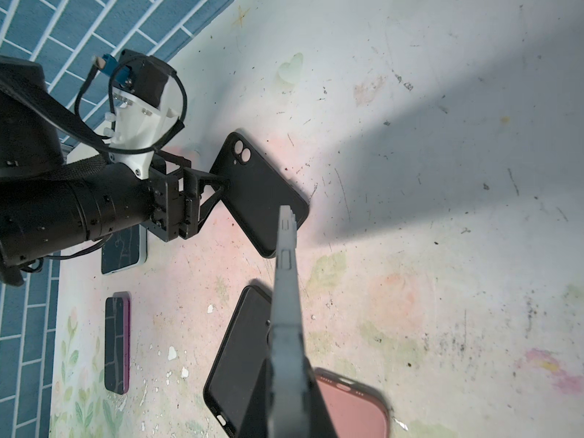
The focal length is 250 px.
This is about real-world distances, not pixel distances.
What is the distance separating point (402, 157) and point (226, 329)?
0.254 meters

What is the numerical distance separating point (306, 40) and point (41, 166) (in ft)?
0.891

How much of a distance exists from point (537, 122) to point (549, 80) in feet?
0.089

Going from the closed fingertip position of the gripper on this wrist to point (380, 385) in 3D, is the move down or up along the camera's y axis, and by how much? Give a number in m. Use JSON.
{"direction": "down", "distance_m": 0.074}

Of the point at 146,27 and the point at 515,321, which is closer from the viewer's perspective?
the point at 515,321

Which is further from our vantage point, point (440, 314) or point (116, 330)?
point (116, 330)

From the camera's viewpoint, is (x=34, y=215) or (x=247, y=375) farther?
(x=247, y=375)

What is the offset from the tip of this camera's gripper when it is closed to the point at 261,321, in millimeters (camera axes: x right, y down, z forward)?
(-29, 51, 174)

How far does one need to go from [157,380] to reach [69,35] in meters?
0.550

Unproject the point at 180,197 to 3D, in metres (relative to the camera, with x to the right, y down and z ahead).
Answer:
(-0.106, -0.018, 0.231)

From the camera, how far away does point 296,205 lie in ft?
0.854

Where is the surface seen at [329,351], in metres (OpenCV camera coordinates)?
(0.034, 0.115, 0.226)

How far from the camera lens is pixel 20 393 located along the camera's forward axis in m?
0.539

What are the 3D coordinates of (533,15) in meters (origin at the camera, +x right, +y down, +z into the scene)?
(0.169, -0.135, 0.187)

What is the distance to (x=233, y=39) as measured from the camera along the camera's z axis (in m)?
0.356

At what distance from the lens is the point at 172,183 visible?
22.1cm

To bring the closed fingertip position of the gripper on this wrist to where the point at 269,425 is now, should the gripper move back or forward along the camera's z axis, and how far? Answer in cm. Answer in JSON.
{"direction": "back", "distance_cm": 3.6}

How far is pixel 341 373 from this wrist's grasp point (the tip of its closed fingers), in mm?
154

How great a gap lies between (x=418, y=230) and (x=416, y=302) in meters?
0.054

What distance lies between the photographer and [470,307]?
180 mm

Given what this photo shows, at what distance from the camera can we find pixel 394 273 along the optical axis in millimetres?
208

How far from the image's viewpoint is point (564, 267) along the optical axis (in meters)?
0.160

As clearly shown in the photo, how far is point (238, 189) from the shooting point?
12.18 inches

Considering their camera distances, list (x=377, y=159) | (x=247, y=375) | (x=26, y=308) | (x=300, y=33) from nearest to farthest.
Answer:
(x=377, y=159), (x=247, y=375), (x=300, y=33), (x=26, y=308)

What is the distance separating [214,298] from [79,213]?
177 millimetres

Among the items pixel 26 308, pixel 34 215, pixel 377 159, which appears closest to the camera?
pixel 34 215

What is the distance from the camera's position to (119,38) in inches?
17.10
